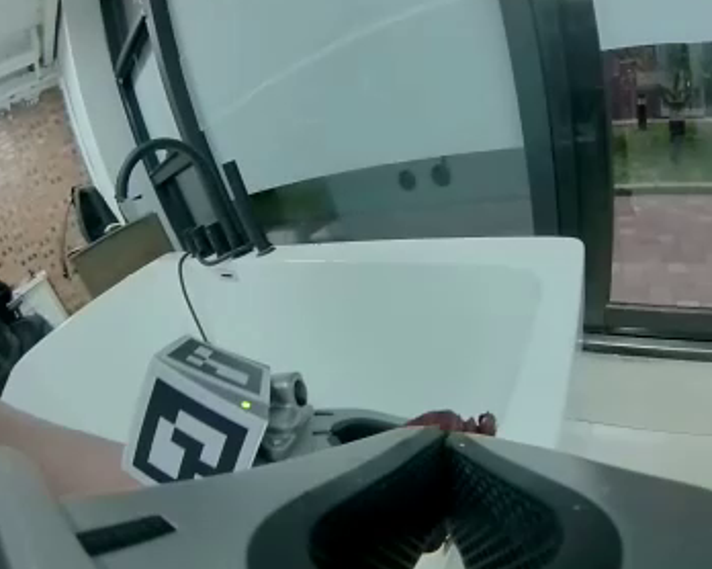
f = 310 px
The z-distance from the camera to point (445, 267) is 14 inches.
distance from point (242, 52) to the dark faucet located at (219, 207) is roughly 32 inches
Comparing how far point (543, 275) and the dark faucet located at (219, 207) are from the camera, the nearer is point (543, 275).
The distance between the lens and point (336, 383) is 24 inches.
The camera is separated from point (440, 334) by 15 inches.
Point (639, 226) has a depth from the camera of 21 inches.
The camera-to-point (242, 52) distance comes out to 41 inches.
